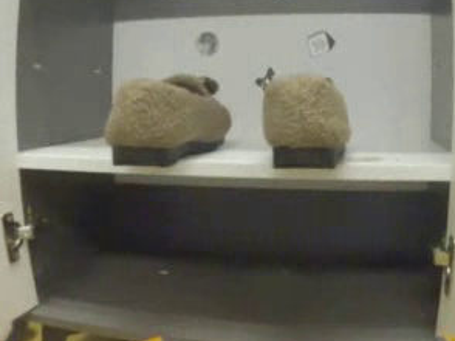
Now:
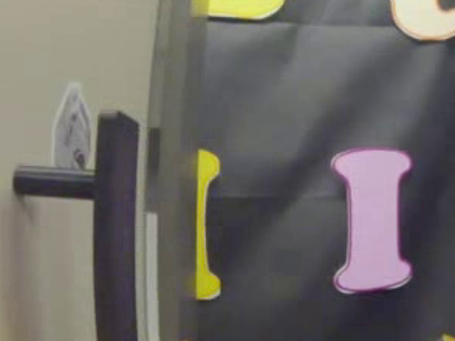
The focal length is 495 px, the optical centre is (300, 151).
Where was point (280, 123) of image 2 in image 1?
out of view
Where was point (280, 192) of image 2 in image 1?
out of view
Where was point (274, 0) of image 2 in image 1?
out of view
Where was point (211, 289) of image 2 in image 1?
hidden
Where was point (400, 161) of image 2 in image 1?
out of view
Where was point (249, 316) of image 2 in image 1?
out of view
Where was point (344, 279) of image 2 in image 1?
out of view
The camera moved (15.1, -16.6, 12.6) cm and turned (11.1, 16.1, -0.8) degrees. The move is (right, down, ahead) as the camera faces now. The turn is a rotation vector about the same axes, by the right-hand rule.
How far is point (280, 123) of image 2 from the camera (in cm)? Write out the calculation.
In image 1: out of view, so can't triangulate
Depth: about 90.0 cm
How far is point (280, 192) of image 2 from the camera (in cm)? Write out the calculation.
In image 1: out of view, so can't triangulate
Depth: about 87.9 cm
